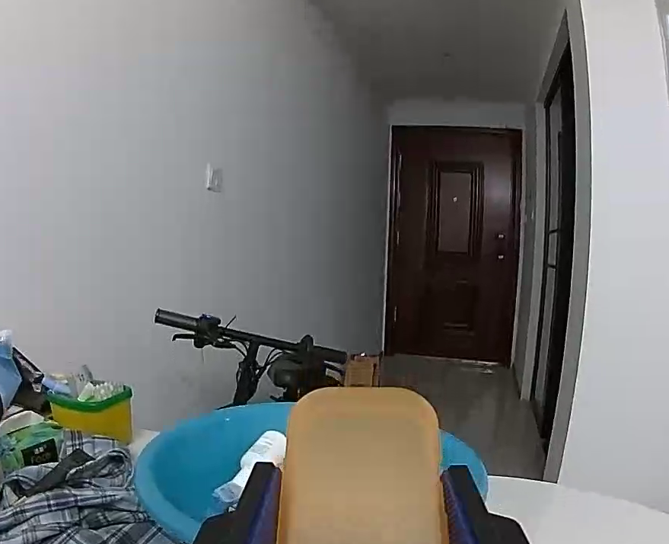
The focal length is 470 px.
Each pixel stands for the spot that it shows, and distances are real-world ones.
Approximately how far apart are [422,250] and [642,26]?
10.268 ft

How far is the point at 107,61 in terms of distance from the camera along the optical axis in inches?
40.12

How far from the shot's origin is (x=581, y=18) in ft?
4.571

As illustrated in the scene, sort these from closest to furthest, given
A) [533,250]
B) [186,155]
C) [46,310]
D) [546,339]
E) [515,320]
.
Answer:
[46,310]
[186,155]
[546,339]
[533,250]
[515,320]

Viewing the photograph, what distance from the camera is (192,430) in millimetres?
498

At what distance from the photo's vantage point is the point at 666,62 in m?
1.269

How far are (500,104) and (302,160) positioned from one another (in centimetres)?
254.2

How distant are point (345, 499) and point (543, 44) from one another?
307.4 cm

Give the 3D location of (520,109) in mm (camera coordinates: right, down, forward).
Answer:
(1667, -1555, 3901)

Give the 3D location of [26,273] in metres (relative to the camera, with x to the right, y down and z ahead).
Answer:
(-0.657, -0.027, 0.847)

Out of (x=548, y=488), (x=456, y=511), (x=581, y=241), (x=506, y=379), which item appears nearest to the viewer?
(x=456, y=511)

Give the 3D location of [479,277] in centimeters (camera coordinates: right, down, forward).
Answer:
(132.0, 2.8, 414.3)

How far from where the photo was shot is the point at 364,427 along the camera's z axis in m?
0.116

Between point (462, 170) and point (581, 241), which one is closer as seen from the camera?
point (581, 241)

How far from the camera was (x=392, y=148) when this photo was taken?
14.293ft

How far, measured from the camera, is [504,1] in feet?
7.001

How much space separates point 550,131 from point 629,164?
1.748 meters

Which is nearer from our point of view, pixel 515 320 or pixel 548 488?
pixel 548 488

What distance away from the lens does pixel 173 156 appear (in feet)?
4.393

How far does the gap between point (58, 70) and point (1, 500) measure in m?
0.904

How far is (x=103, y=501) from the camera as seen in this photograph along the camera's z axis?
410 millimetres

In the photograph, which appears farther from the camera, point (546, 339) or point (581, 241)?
point (546, 339)

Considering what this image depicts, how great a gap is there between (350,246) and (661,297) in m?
2.160
